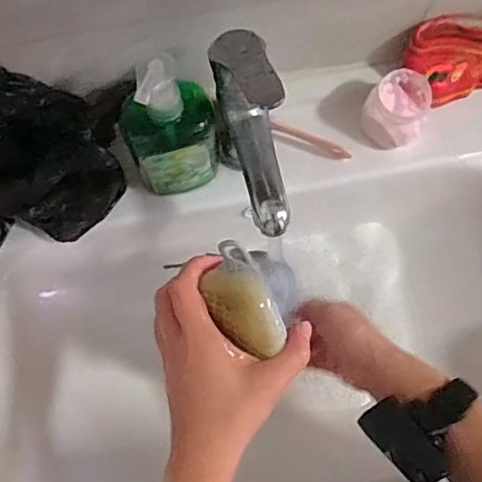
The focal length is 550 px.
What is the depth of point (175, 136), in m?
0.456
